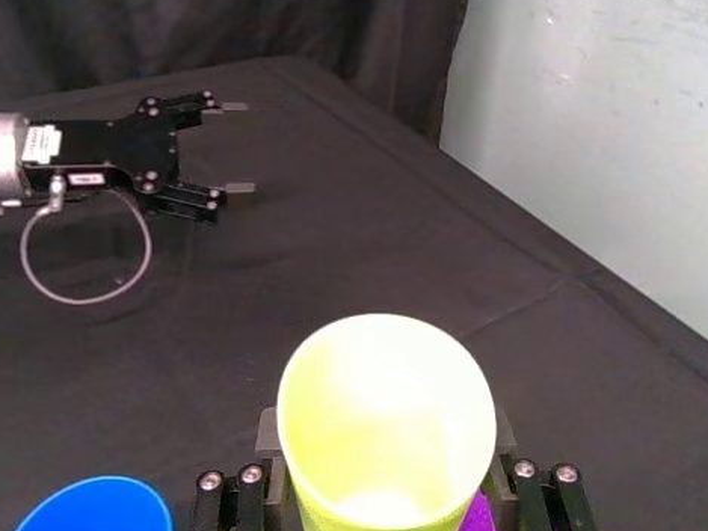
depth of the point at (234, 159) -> about 62.9 cm
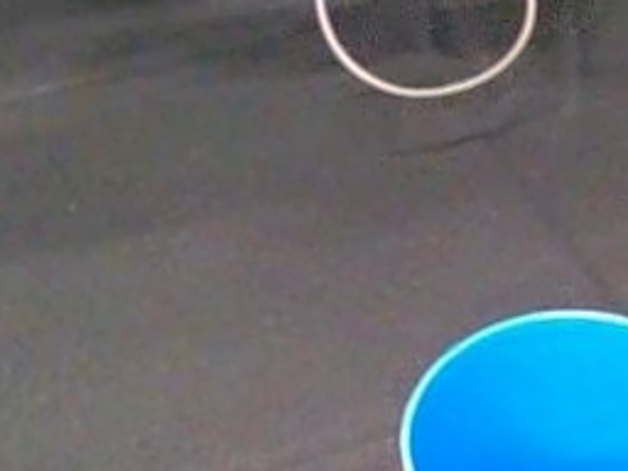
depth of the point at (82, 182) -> about 41.9 cm
